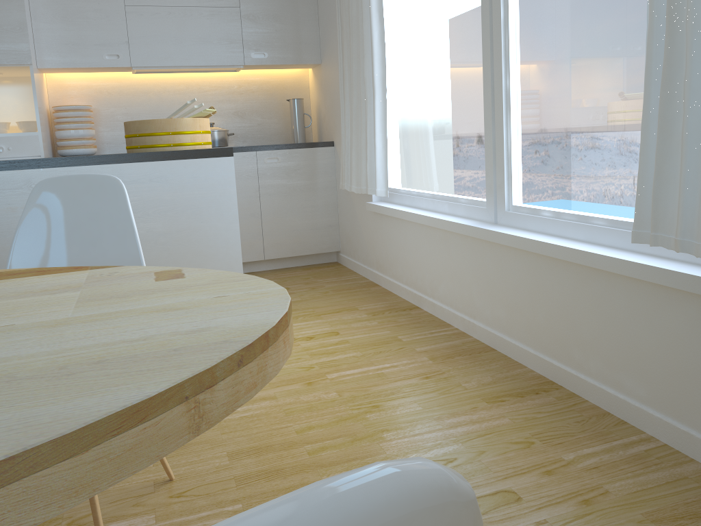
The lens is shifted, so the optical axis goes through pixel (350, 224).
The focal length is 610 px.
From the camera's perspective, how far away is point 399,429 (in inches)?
78.7

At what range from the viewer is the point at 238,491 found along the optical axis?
1691 mm

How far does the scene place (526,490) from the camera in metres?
1.62

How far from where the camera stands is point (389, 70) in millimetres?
3720

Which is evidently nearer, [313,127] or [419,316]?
[419,316]

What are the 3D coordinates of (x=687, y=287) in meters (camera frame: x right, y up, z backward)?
(0.91, -0.17, -1.64)

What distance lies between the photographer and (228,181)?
2613 millimetres

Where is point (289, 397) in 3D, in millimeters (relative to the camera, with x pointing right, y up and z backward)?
(-230, -654, -2296)

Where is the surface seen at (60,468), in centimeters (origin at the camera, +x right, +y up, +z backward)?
(-24, -20, -50)

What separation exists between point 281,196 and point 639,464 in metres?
3.25

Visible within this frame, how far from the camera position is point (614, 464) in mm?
1720

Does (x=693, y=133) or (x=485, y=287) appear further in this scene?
(x=485, y=287)

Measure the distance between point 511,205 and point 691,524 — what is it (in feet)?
4.64

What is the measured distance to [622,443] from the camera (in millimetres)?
1827

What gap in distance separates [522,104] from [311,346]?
1.44m

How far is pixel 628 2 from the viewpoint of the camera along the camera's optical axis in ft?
6.27

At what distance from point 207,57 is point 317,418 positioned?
3.14 metres

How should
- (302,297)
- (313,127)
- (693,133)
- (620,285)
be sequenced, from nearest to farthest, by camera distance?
(693,133)
(620,285)
(302,297)
(313,127)

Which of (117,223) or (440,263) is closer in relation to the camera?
(117,223)

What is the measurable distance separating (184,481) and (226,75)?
3709mm

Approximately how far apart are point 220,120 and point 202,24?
2.58 ft

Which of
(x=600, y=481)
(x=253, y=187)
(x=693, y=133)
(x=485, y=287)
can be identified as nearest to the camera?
(x=693, y=133)

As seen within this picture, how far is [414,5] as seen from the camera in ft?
10.9
